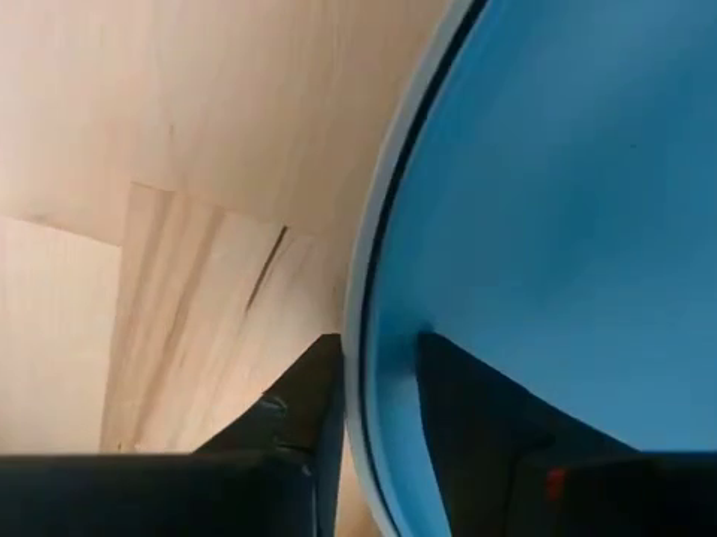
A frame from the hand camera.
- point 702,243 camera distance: 10.5 centimeters.
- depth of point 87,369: 11.4 centimeters.
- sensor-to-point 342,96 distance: 8.7 centimeters.
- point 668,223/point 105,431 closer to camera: Point 668,223.
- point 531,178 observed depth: 9.7 centimeters.
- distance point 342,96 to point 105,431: 10.4 centimeters.
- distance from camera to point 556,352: 11.2 centimeters.
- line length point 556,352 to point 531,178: 4.2 centimeters.
